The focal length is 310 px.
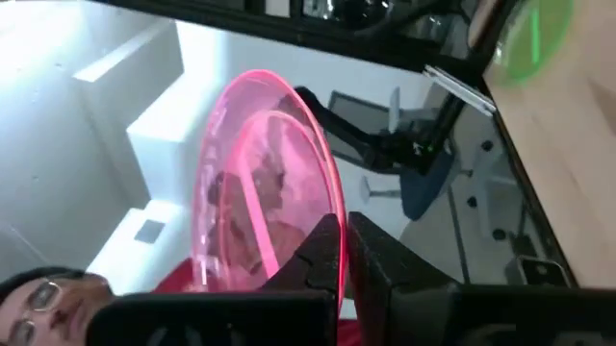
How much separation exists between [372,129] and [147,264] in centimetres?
323.1

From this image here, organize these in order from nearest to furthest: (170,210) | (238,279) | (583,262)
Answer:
(238,279) → (583,262) → (170,210)

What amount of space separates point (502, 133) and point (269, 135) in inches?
18.47

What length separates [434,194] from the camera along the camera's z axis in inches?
69.43

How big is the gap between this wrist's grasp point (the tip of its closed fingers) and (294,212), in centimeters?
4.3

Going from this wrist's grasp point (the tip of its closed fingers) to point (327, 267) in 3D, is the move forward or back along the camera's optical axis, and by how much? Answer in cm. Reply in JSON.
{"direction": "back", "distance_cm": 4.2}

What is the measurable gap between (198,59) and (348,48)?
10.257 feet

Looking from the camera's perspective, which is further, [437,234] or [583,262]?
[437,234]

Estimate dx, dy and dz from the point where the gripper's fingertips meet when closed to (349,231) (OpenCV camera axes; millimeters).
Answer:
(0, -1, -16)

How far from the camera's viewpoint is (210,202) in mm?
193

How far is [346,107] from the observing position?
201.1cm

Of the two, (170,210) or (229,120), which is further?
(170,210)

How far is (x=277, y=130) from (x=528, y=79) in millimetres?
466

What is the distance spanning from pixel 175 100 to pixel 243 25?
3.118 m

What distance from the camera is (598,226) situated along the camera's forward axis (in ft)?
0.968

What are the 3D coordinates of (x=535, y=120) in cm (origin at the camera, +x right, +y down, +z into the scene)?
(30.2, -7.3, 42.2)

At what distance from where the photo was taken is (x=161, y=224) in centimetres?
384.5

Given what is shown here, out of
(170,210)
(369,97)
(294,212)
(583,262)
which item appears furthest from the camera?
(170,210)

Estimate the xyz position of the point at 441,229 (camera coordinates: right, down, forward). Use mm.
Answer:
(1086, 474, 2664)

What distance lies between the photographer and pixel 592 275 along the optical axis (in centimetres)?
28.8

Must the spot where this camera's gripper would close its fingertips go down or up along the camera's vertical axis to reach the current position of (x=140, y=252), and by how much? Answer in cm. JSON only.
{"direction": "down", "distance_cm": 92.9}

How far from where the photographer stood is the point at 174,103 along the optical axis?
3.381 metres

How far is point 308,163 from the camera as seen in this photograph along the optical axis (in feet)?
0.464

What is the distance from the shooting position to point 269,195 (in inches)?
6.28

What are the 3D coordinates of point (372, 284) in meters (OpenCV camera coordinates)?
(0.014, 0.025, 0.072)

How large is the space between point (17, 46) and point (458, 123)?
3168 mm

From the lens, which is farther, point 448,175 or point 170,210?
point 170,210
